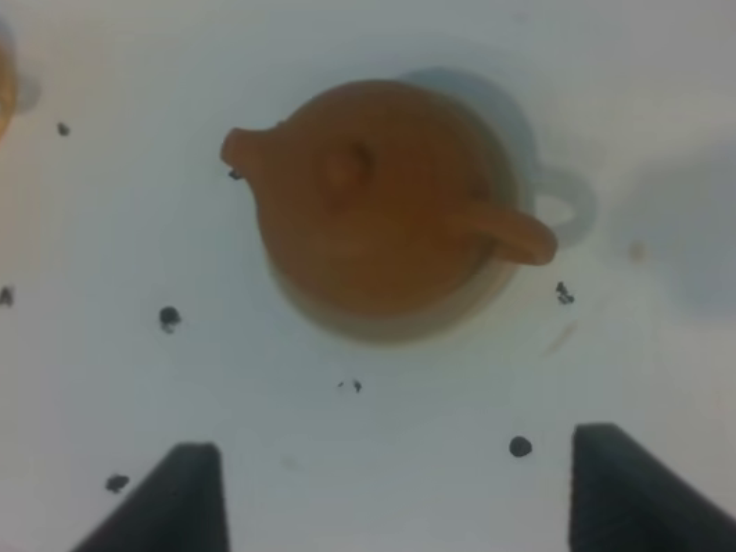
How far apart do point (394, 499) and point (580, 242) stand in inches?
4.82

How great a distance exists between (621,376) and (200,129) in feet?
0.673

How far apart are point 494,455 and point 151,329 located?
6.05 inches

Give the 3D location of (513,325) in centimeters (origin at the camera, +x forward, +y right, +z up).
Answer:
(32.8, 5.6, -1.9)

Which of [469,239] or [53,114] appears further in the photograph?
[53,114]

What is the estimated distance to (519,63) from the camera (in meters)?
0.344

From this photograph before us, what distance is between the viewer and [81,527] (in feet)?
1.174

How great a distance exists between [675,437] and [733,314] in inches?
1.95

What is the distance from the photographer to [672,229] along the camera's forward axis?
320 mm

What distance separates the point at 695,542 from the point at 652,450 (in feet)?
0.779

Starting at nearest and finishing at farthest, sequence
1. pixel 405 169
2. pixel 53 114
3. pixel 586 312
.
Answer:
1. pixel 405 169
2. pixel 586 312
3. pixel 53 114

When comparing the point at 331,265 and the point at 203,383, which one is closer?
the point at 331,265

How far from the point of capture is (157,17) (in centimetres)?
38.9

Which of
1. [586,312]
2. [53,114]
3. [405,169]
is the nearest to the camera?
[405,169]

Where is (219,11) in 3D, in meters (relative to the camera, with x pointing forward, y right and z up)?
(0.381, -0.067, 0.120)

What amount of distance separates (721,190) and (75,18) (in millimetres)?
296

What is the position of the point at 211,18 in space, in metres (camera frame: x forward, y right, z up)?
(0.382, -0.071, 0.117)

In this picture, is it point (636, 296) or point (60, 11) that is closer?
point (636, 296)

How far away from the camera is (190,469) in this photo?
0.108 meters

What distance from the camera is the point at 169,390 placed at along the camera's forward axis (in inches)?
14.09

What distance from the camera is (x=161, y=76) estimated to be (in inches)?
15.07

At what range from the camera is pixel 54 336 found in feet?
1.230

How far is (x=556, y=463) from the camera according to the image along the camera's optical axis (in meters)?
0.317
